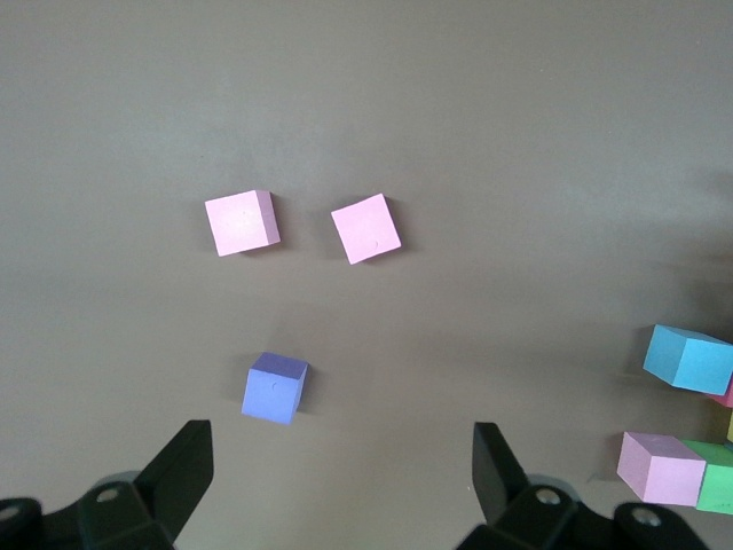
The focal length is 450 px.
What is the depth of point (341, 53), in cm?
52.0
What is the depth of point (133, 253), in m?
0.566
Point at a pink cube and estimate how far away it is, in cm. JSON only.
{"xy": [657, 464], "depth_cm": 51.6}
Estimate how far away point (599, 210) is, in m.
0.534
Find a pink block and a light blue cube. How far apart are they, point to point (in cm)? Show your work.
Pink block: pixel (364, 224), depth ≈ 49.1 cm
Light blue cube: pixel (276, 377), depth ≈ 52.3 cm
Gap in the image plane ≈ 20.5 cm
Depth gap = 52.3 − 49.1 = 3.2 cm
Straight-line distance = √(gap in the image plane² + depth gap²) = √(20.5² + 3.2²) = 20.7 cm
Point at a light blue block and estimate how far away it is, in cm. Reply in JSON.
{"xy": [691, 360], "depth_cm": 49.2}
